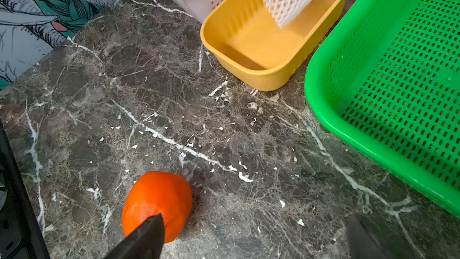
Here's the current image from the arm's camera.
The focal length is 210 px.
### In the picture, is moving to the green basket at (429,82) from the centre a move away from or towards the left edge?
Away from.

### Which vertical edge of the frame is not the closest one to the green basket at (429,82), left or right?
Left.

